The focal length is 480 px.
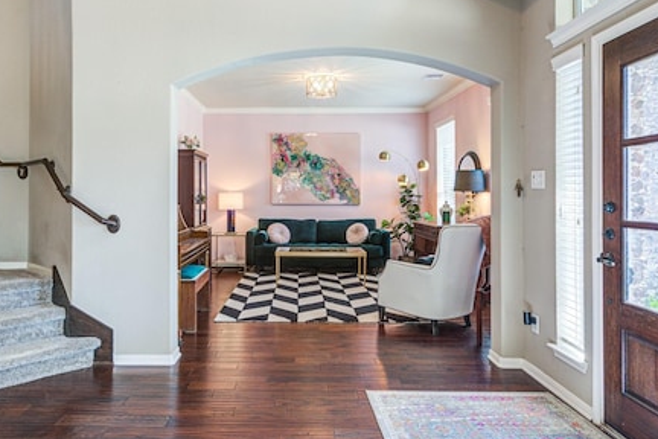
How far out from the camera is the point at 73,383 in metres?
3.04

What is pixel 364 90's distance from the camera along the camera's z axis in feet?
22.7

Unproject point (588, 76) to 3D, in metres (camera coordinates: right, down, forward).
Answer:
(1.41, -0.79, 2.71)

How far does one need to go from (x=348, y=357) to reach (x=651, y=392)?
73.7 inches

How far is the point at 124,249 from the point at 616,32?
325 cm

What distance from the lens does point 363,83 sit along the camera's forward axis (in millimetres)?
6454

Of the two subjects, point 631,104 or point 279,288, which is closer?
point 631,104

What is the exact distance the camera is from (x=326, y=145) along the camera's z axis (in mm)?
8243

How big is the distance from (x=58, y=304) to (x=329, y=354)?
81.8 inches

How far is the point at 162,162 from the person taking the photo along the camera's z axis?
334cm

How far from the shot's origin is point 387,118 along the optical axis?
328 inches

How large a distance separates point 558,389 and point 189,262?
3255 millimetres

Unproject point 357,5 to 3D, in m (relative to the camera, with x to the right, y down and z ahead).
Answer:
(0.20, -1.55, 3.40)

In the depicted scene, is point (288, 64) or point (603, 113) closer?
point (603, 113)

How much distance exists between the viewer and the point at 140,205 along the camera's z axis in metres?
3.34

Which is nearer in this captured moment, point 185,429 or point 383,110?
point 185,429

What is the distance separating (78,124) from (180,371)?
190 cm

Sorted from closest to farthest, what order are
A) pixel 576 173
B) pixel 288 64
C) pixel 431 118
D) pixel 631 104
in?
pixel 631 104 < pixel 576 173 < pixel 288 64 < pixel 431 118

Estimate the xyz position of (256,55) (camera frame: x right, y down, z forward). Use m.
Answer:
(-0.53, -1.19, 3.37)

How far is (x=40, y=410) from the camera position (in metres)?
2.65

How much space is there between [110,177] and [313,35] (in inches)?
70.4

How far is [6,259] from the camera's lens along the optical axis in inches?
156

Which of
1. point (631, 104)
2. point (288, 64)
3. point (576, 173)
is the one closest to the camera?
point (631, 104)
